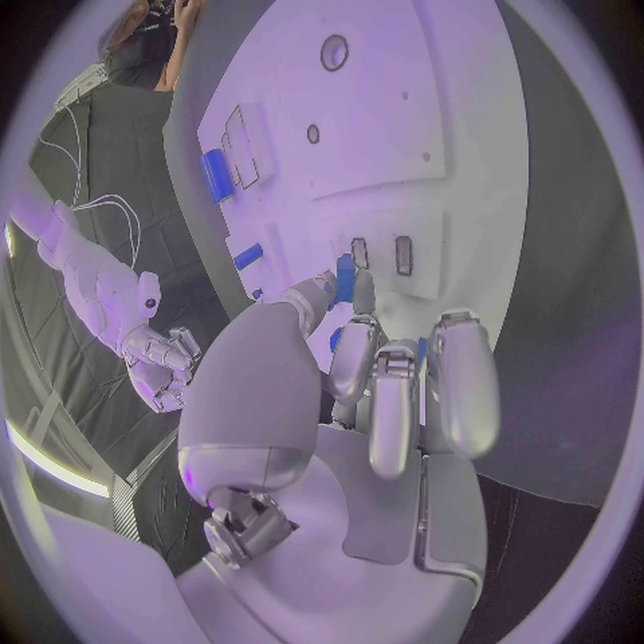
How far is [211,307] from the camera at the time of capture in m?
1.104

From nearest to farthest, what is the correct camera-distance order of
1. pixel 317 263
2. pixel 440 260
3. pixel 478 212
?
pixel 478 212, pixel 440 260, pixel 317 263

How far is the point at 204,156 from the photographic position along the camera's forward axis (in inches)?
6.87

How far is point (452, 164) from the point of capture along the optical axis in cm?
7.4

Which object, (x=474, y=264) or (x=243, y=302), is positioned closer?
(x=474, y=264)

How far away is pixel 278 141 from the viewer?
0.451 feet

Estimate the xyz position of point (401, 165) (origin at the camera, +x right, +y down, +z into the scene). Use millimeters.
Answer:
(46, -77, 88)

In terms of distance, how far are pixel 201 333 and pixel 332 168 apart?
1287mm

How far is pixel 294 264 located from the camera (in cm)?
21.7

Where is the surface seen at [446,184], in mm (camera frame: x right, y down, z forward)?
(72, -67, 82)

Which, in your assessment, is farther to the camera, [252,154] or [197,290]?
[197,290]

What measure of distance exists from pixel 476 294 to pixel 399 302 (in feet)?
0.214

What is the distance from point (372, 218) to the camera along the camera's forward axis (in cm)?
12.0

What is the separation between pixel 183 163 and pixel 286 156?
402mm

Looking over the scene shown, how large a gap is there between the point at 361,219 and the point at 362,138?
0.153 feet

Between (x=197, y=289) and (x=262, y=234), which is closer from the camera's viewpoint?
(x=262, y=234)

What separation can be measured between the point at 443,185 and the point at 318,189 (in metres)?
0.094

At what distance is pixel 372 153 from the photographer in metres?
0.095

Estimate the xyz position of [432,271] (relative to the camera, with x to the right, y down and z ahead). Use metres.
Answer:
(0.073, -0.029, 0.109)

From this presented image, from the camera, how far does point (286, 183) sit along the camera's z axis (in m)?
0.159

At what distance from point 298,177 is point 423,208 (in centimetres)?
11.2

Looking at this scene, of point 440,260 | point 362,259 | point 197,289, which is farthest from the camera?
point 197,289

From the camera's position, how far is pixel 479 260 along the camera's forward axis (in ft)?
0.293
